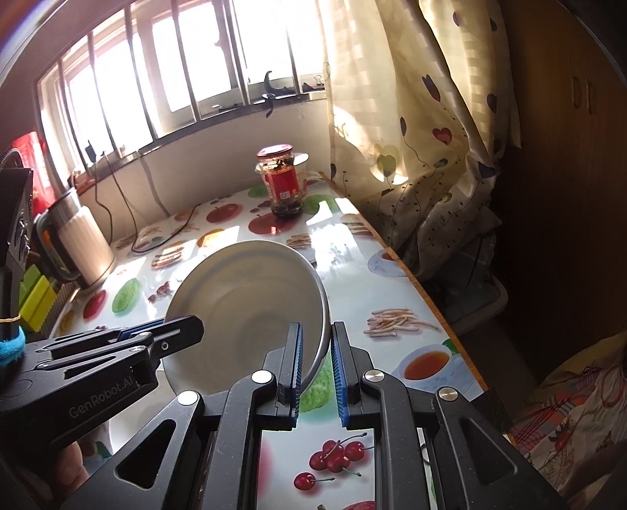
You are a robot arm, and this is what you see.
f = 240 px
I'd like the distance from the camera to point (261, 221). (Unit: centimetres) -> ~46.9 cm
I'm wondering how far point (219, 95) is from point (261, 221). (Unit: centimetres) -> ~43.1 cm
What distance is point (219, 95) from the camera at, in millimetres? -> ~521 mm
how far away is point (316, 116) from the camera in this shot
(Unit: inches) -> ~22.4 in
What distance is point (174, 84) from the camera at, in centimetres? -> ~46.5 cm
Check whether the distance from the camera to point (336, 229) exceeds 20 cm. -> yes
